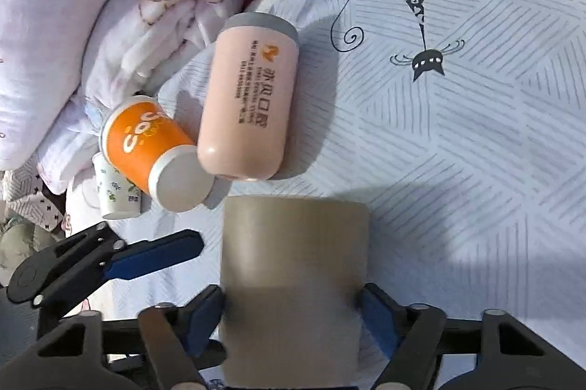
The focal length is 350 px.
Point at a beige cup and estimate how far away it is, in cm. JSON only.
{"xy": [292, 255], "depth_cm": 11.5}
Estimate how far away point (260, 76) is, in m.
0.21
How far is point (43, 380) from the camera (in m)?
0.05
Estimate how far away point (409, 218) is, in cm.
18.0
